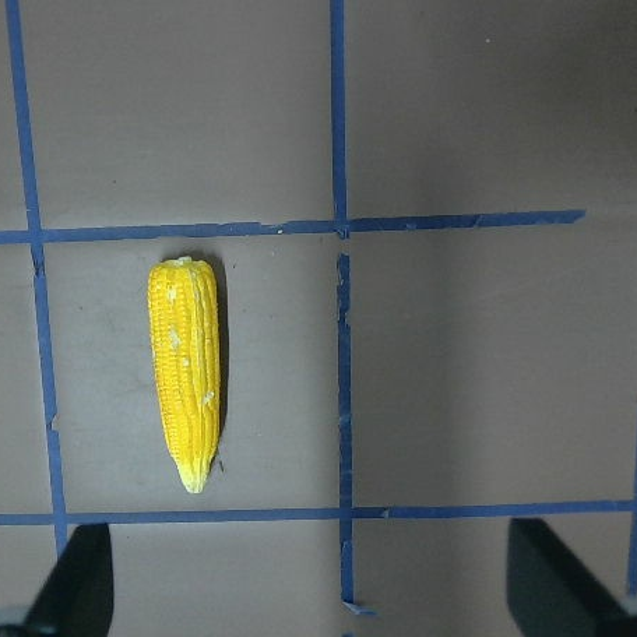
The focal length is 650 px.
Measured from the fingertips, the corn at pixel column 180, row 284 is 320mm away.
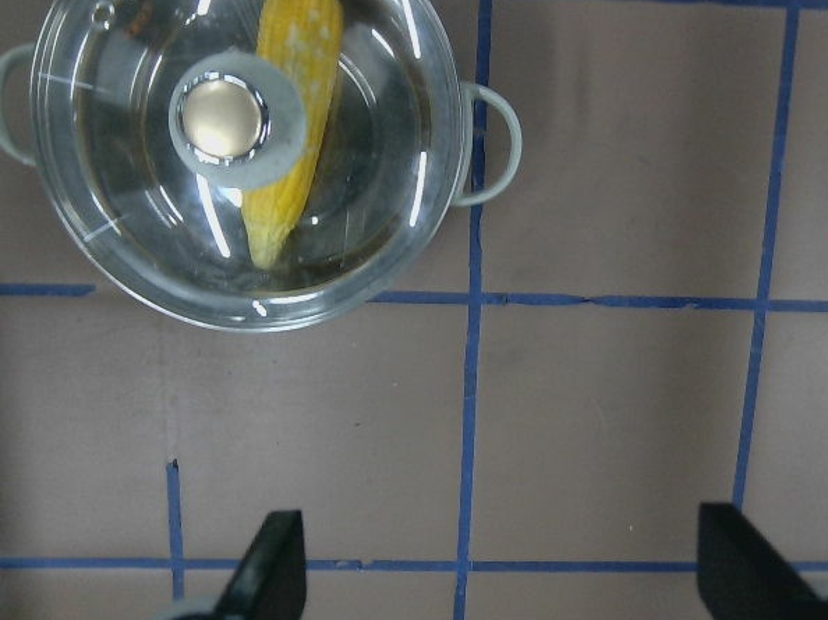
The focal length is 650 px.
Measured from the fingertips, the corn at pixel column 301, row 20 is 333mm away.
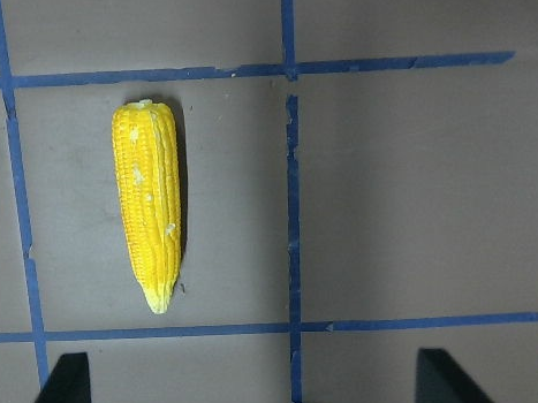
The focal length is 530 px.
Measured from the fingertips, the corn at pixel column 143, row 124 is 275mm away.
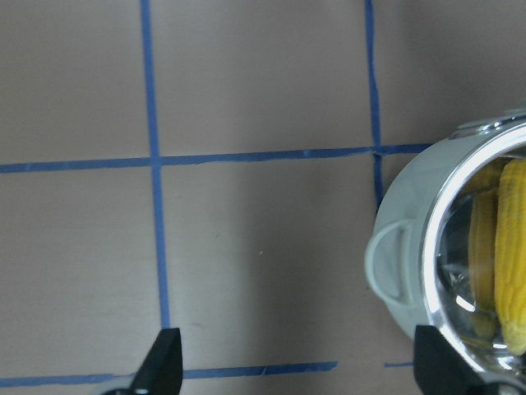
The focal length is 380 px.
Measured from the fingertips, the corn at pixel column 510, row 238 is 276mm away.
